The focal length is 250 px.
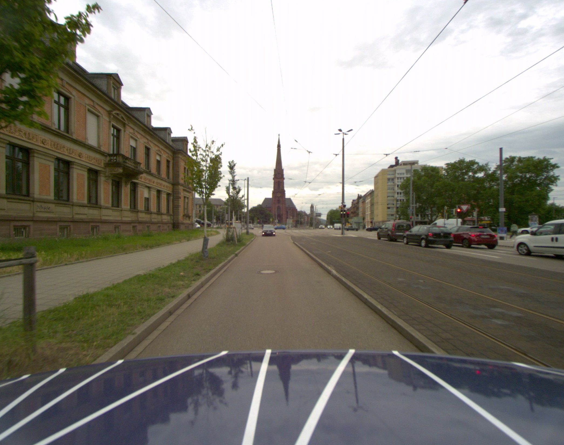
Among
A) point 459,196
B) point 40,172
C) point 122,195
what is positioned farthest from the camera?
point 459,196

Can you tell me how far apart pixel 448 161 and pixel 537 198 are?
22.9m

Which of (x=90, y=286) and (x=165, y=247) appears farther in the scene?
(x=165, y=247)

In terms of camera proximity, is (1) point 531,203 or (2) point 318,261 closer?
(2) point 318,261

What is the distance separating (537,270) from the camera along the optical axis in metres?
8.84

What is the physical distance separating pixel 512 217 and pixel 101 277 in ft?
276

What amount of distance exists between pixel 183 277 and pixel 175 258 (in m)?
3.87

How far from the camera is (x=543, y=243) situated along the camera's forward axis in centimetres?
1199

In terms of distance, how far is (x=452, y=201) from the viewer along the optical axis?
81111 mm

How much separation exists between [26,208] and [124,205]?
853 cm

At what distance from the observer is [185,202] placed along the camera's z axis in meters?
34.3

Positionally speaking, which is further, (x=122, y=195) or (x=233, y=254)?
(x=122, y=195)

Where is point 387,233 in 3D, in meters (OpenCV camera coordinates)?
(9.07, 1.02, 22.00)

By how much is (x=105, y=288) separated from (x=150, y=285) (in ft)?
3.24

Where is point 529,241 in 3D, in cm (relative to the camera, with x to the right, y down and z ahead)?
(1196, 93, 1265)

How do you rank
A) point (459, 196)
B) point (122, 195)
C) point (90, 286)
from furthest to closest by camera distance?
point (459, 196) > point (122, 195) > point (90, 286)

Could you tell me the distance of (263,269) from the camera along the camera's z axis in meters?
8.91

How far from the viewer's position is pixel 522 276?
7678 millimetres

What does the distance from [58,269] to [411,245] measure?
19.5 m

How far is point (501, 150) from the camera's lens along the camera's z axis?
25287 millimetres

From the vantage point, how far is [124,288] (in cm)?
575

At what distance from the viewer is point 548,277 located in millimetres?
7437

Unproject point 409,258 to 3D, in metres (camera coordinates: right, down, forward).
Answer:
(5.63, 1.61, 11.32)
